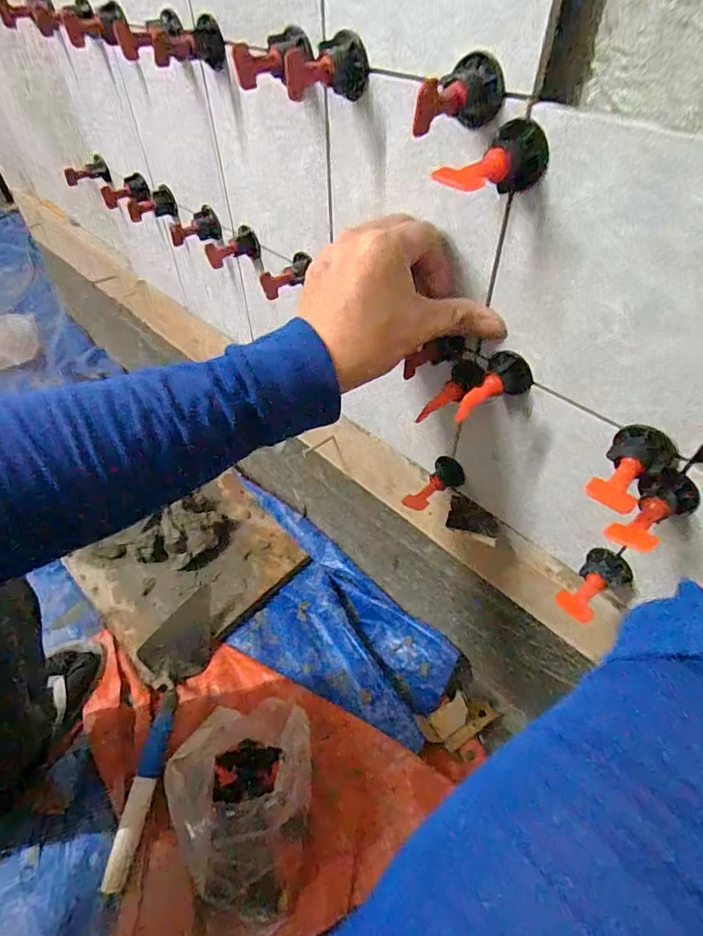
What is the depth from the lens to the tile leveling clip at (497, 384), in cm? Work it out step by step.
Edge pixels: (455, 413), (533, 378)
Actual size parallel to the image plane ≈ 5.7 cm
Size in the image = √((533 - 455)² + (413 - 378)²) = 85 px
Focal length ≈ 480 px
Depth = focal length · actual size / size in the image = 480 · 5.7 / 85 = 32.2 cm
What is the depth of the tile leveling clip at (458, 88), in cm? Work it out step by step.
Edge pixels: (417, 94), (506, 94)
Actual size parallel to the image plane ≈ 4.4 cm
Size in the image = 506 - 417 = 89 px
Depth = focal length · actual size / size in the image = 480 · 4.4 / 89 = 23.7 cm
